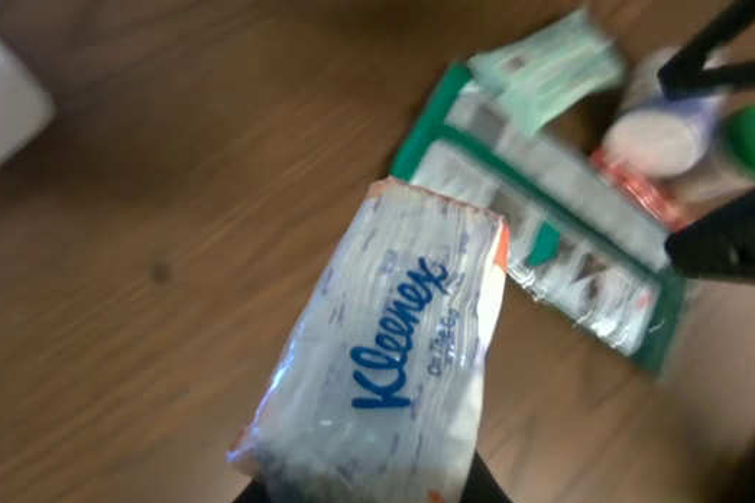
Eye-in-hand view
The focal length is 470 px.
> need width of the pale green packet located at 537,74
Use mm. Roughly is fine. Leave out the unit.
71
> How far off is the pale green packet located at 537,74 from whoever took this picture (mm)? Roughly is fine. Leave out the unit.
402
